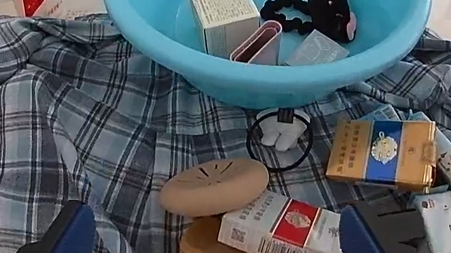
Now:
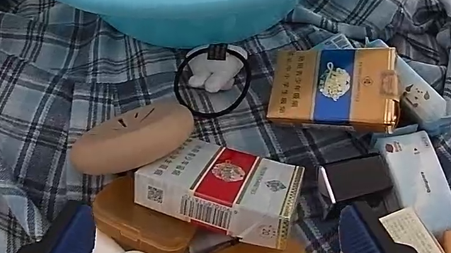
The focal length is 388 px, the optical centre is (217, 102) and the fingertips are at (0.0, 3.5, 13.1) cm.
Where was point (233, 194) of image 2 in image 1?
[303, 238]
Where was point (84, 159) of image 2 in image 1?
[173, 202]
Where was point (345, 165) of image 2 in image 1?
[388, 217]
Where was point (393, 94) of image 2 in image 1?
[431, 161]
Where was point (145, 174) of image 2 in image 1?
[231, 218]
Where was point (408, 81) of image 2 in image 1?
[443, 149]
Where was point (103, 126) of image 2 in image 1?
[187, 174]
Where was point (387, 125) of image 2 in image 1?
[424, 186]
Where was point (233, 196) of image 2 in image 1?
[303, 239]
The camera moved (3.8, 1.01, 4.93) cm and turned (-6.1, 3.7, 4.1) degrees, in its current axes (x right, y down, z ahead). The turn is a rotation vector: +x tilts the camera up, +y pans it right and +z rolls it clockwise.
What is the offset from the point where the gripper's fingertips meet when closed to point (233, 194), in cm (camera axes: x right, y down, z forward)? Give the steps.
Match in image 1: (303, 238)
Lens distortion: too large to triangulate
Estimated depth: about 20.5 cm
Right of the camera = (x - centre x) * depth / focal length = (233 - 217) * 20.5 / 388 = 0.8 cm
Down from the camera = (y - centre y) * depth / focal length = (194 - 102) * 20.5 / 388 = 4.9 cm
Offset = (right, down, depth) - fingertips = (0.8, 4.9, 20.5) - (0.0, 3.5, 13.1) = (0.8, 1.4, 7.4) cm
Is that point where the fingertips would close? no
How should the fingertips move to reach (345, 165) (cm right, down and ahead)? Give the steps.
Match in image 1: (388, 217)
Lens distortion: too large to triangulate
Estimated depth: about 22.8 cm
Right of the camera: about 7.9 cm
Down from the camera: about 3.9 cm
Offset = (right, down, depth) - fingertips = (7.9, 3.9, 22.8) - (0.0, 3.5, 13.1) = (7.9, 0.4, 9.7) cm
Is that point where the fingertips would close? no
